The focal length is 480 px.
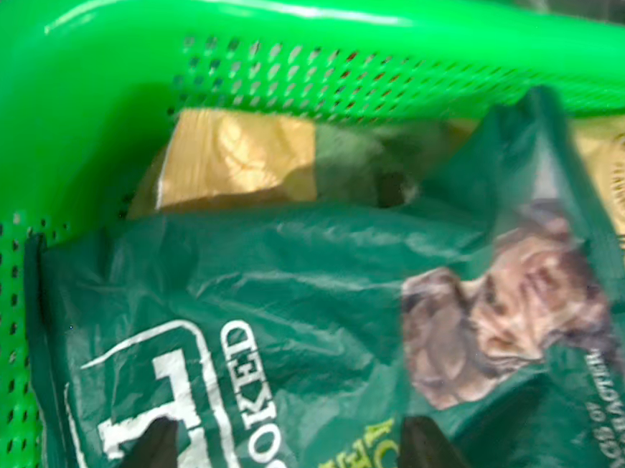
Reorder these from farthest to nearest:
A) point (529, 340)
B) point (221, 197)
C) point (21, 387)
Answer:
point (529, 340) > point (221, 197) > point (21, 387)

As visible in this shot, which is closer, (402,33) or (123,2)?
(123,2)

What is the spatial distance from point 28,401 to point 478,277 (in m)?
0.148

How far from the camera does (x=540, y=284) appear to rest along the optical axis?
206 millimetres

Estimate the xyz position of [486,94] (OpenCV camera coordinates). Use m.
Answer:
(0.072, -0.055, 0.198)

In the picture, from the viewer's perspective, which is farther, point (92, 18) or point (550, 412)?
point (550, 412)

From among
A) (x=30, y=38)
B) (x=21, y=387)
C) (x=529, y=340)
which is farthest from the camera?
(x=529, y=340)

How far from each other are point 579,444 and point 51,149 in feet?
0.756

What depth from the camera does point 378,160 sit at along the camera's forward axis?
0.207 meters

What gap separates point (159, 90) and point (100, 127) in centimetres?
2.3

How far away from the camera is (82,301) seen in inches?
6.04

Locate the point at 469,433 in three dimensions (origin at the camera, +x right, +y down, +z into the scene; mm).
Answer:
(65, 76, 213)

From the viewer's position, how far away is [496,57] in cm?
17.5

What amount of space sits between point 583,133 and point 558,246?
0.203 ft

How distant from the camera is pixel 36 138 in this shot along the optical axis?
0.441 feet

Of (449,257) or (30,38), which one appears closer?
(30,38)

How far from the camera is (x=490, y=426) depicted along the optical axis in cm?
21.3

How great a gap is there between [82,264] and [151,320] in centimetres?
2.8

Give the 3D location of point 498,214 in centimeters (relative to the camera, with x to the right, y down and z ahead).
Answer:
(6.8, -0.8, 18.1)

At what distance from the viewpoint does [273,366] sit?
168 millimetres

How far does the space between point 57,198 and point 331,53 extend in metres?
0.103

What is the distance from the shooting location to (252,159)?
0.167m

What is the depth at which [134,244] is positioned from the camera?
15.8 centimetres
